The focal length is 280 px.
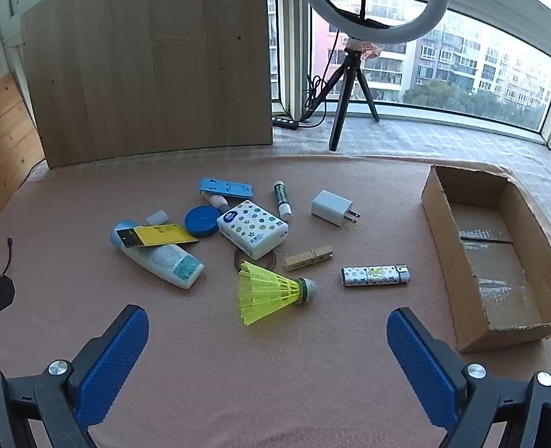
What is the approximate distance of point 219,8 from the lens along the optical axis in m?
0.37

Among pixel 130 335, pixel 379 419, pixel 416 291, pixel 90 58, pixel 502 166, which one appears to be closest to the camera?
pixel 130 335

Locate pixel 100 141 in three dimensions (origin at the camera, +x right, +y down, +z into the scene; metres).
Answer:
(-0.364, -0.174, 0.498)

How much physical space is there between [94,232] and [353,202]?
40.7 cm

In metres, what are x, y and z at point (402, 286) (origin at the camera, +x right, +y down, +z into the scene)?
(0.149, 0.073, 0.306)

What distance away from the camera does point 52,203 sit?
1.469ft

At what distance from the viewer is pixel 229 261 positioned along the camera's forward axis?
34.2 cm

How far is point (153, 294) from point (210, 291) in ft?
0.24

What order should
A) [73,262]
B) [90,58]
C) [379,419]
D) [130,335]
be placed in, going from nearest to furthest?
[130,335] < [379,419] < [73,262] < [90,58]

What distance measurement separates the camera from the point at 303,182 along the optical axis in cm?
44.2

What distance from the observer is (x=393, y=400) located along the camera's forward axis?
21.8 centimetres

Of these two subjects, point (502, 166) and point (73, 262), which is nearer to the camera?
point (73, 262)

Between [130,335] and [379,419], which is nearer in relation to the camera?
[130,335]

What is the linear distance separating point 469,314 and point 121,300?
0.40 meters

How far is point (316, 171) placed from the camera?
46.2 centimetres

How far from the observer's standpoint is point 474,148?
54.5 cm

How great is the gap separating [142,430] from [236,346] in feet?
0.44

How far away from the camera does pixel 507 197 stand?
0.35 meters

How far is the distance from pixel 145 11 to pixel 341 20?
342 mm

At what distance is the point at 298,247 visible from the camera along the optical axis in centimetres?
35.2

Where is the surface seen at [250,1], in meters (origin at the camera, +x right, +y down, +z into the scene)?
(-0.038, -0.372, 0.370)

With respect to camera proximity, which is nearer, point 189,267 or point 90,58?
point 189,267

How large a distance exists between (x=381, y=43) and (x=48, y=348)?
0.68 m
